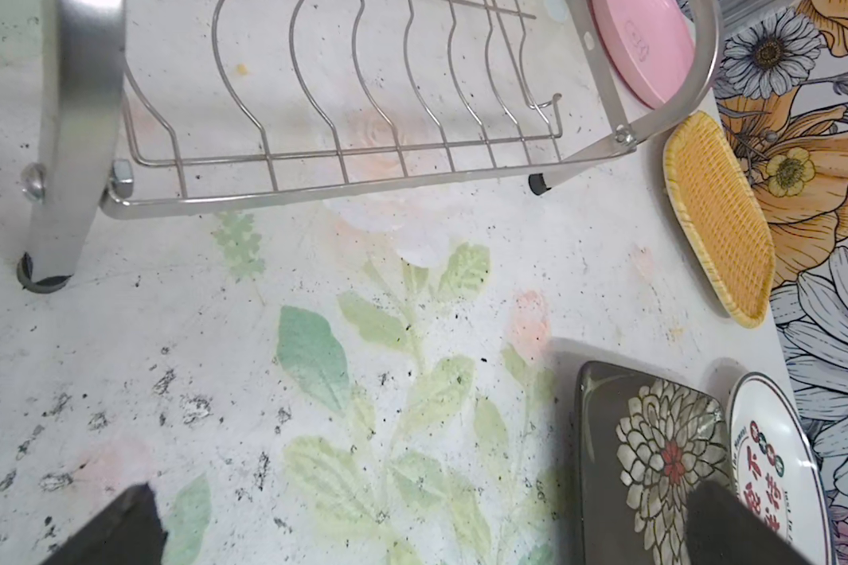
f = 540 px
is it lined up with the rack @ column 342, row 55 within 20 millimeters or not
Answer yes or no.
no

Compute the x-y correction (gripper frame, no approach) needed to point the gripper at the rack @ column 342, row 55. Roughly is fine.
left by 46 millimeters; up by 24 millimeters

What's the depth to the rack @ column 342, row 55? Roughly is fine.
313 millimeters

